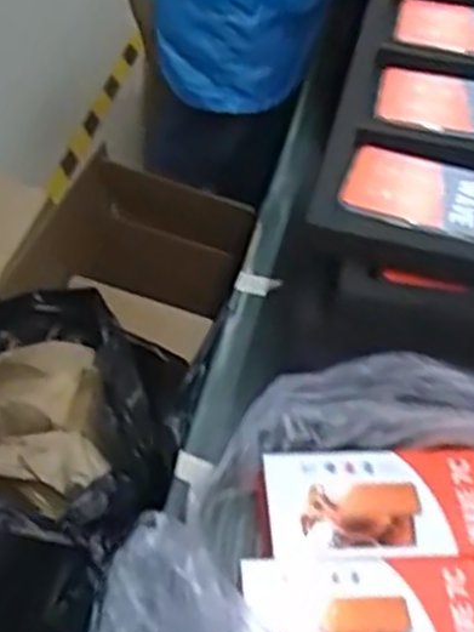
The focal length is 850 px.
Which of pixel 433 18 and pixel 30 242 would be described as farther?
pixel 30 242

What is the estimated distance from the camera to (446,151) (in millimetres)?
709

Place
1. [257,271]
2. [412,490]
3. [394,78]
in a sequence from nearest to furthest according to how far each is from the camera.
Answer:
[412,490] → [394,78] → [257,271]

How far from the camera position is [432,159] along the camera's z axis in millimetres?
699

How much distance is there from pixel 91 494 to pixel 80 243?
2.271 feet

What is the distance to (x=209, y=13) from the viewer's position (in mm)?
1193

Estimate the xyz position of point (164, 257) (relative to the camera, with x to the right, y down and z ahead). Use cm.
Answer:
(-13.0, -10.3, 149.9)

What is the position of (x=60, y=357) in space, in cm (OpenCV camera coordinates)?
(-21.8, 5.1, 102.8)

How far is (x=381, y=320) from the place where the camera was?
655 millimetres

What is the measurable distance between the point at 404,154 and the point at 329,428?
0.231 metres

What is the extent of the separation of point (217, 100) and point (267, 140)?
0.838m

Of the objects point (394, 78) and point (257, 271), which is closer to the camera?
point (394, 78)

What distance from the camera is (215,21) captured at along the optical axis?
3.930 feet

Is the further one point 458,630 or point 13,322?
point 13,322

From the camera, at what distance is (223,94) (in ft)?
4.199

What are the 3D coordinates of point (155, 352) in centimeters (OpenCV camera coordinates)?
(-10.6, 4.7, 109.0)

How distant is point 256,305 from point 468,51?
1.010ft

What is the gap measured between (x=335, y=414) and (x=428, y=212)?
177mm

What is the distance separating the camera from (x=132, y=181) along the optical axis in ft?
4.894

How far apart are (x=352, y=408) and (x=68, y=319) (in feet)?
1.593

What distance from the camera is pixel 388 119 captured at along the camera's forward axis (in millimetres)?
756

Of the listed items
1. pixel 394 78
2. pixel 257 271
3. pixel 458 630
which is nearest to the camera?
pixel 458 630

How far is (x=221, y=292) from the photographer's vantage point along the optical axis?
57.53 inches
